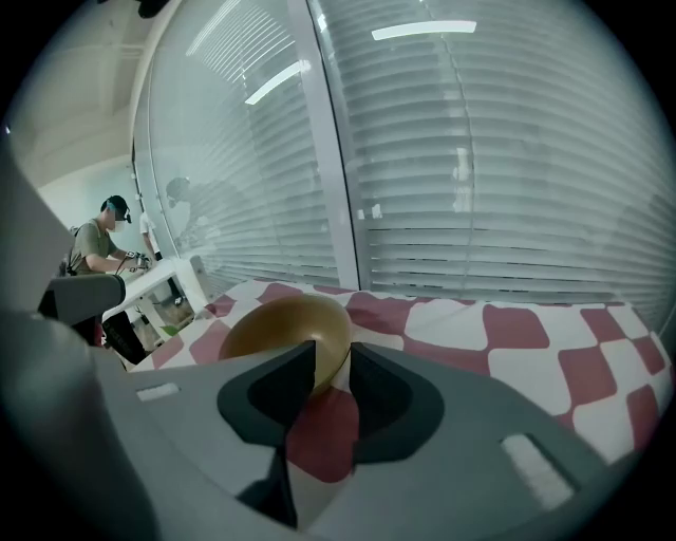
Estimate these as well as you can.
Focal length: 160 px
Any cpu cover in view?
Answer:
No.
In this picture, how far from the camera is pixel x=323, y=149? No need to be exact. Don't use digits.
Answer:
Seventeen centimetres.
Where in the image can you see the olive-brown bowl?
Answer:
x=284, y=329
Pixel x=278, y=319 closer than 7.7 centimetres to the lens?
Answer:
No.
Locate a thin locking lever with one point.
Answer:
Can't see any thin locking lever.
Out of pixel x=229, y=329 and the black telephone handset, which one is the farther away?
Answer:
No black telephone handset in view.
